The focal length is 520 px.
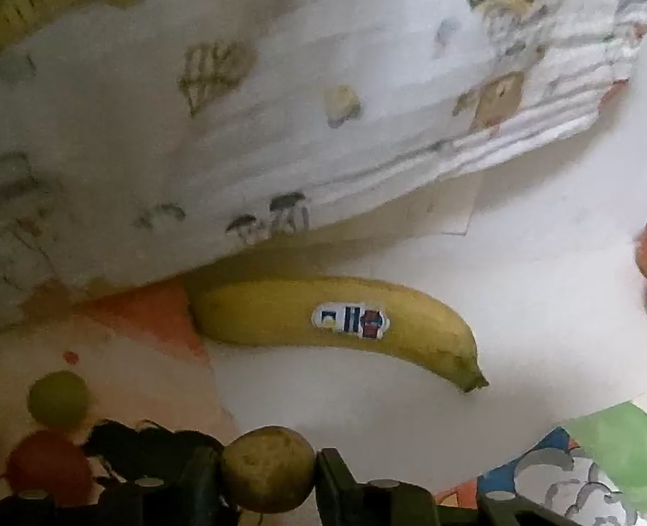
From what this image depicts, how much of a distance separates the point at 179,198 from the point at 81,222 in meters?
0.039

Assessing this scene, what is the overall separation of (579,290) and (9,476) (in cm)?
32.1

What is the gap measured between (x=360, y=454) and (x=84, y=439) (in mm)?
111

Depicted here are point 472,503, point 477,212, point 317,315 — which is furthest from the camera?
point 477,212

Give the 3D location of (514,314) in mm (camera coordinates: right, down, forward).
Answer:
(107, 26, 285)

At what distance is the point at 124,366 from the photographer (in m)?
0.220

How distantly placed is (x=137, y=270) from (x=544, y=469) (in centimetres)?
18.9

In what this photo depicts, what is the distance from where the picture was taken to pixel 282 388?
0.736 feet

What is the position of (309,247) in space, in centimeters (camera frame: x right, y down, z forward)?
(-0.7, -0.8, 25.9)

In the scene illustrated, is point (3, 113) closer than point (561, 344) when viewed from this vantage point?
Yes

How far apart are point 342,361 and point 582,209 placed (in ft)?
0.681

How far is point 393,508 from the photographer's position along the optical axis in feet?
0.291

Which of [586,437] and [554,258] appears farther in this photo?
[554,258]

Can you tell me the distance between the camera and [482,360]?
0.252 m

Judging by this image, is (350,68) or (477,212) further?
(477,212)

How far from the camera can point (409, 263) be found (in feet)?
0.960

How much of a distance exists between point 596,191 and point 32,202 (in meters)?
0.330

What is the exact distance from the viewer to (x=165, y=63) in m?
0.166

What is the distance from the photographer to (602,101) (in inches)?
10.08

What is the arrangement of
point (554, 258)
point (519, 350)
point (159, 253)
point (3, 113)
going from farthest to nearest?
point (554, 258)
point (519, 350)
point (159, 253)
point (3, 113)

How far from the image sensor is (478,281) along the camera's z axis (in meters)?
0.305

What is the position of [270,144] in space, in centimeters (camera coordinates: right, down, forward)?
(-2.0, -4.7, 20.8)

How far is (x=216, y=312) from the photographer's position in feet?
0.760
